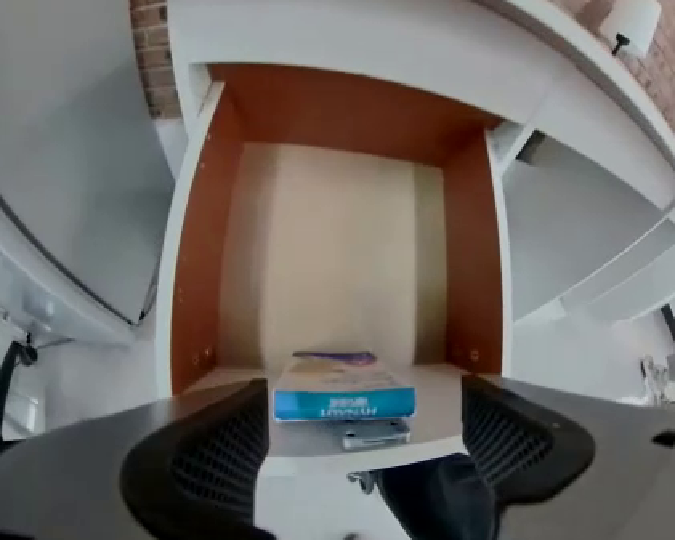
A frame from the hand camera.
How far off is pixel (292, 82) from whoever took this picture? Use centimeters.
approx. 19.9 centimeters
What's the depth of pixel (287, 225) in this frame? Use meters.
approx. 0.278 meters
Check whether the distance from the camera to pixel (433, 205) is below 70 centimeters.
yep
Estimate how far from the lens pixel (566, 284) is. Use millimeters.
approx. 487 millimeters
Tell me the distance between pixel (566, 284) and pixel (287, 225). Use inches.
approx. 28.2 inches
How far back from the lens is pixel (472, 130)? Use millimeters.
approx. 227 millimeters
